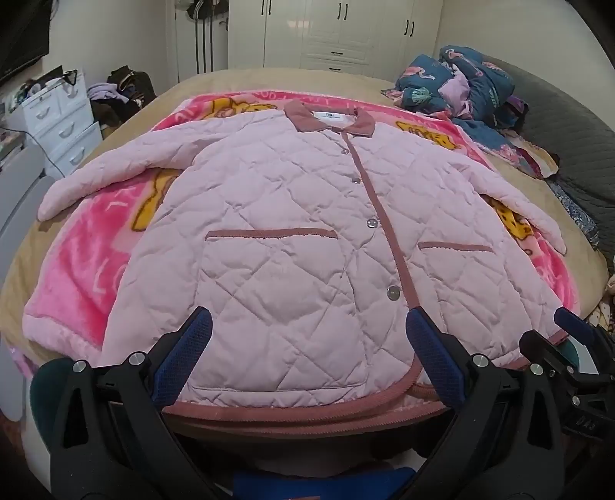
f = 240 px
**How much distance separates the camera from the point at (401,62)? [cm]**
201.4

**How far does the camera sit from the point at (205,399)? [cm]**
14.7

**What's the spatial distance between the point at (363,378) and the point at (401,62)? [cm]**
311.7

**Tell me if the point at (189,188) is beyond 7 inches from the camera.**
Yes

